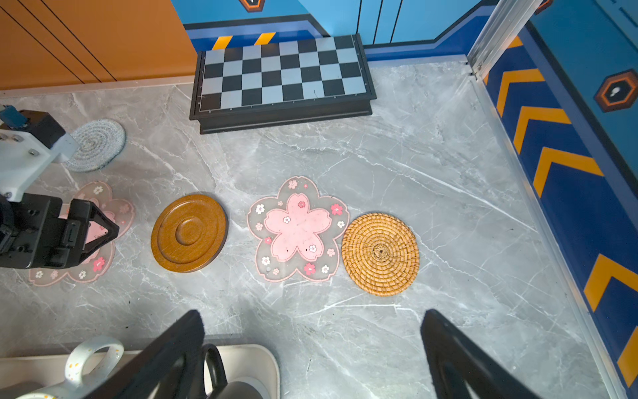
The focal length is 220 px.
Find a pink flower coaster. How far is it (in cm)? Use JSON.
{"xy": [297, 222], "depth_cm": 33.9}
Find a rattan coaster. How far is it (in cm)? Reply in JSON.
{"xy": [379, 250], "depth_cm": 31.5}
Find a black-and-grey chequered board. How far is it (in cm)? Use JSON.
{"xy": [313, 68], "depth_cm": 40.7}
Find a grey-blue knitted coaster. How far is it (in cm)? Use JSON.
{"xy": [100, 136], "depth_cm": 40.6}
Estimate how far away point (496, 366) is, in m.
0.06
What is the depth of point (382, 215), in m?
0.33
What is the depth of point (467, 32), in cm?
44.9
